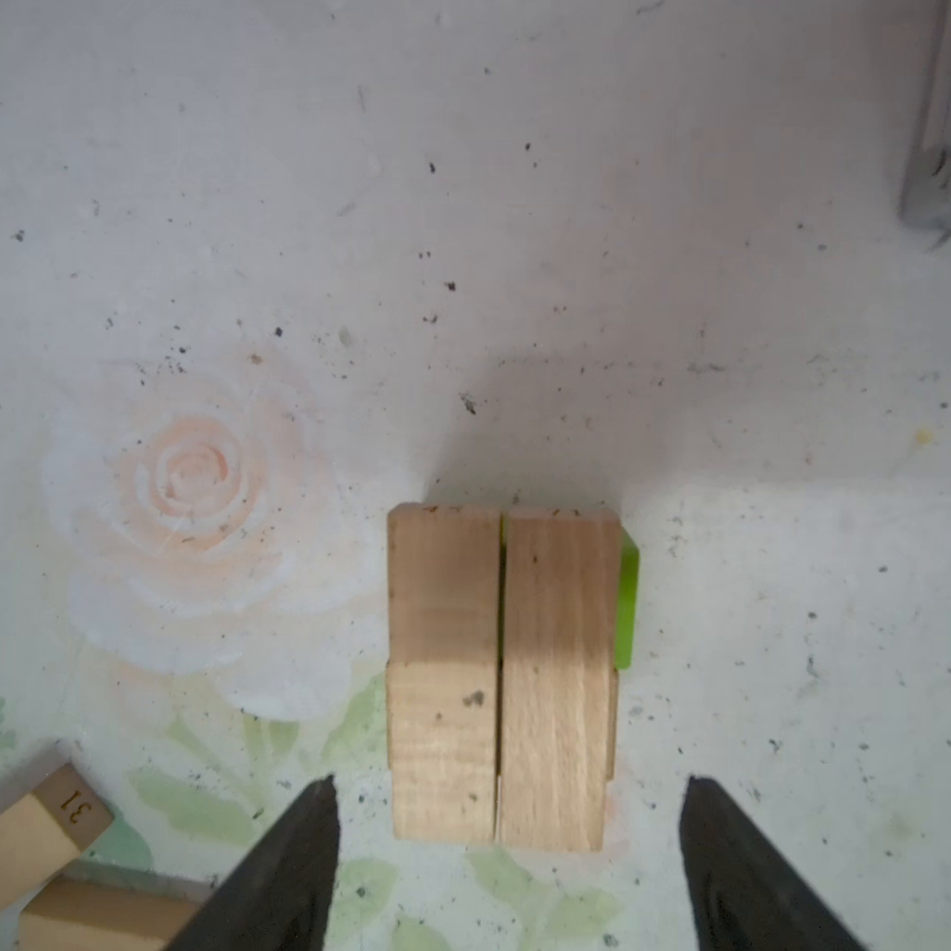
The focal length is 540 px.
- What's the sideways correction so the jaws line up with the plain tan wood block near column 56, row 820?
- left 143 millimeters
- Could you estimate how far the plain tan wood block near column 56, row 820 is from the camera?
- around 169 millimeters
